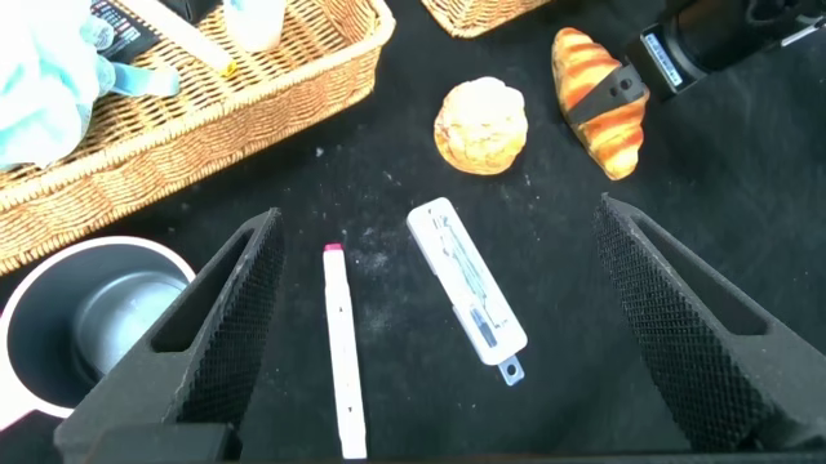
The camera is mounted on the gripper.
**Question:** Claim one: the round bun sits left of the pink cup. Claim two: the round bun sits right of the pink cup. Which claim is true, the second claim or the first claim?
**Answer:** The second claim

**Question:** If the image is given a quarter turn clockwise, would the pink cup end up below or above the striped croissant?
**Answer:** Above

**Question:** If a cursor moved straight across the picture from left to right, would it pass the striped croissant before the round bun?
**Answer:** No

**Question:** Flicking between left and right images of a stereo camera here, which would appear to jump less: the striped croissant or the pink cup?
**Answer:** The striped croissant

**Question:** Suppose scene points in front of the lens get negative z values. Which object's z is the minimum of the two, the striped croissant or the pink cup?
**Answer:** The striped croissant

